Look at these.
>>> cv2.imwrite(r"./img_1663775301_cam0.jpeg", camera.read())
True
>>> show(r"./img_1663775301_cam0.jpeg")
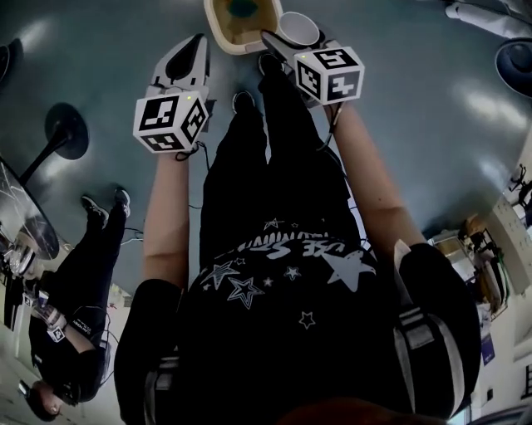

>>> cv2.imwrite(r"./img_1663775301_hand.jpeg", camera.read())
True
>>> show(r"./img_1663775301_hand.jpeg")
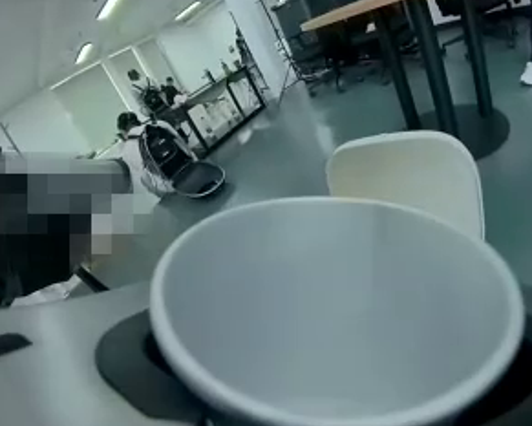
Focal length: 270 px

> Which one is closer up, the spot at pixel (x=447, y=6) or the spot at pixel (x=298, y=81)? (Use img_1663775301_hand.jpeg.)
The spot at pixel (x=447, y=6) is closer.
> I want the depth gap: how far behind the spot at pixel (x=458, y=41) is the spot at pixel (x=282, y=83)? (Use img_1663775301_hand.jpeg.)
Close to 4.8 ft.
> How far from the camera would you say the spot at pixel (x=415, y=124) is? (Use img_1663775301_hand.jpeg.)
About 4.1 ft from the camera.
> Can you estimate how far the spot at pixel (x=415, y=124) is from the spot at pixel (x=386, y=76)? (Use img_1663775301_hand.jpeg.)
Somewhere around 3.5 ft.
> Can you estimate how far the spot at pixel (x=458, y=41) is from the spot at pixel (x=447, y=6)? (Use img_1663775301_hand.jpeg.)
Somewhere around 1.1 ft.
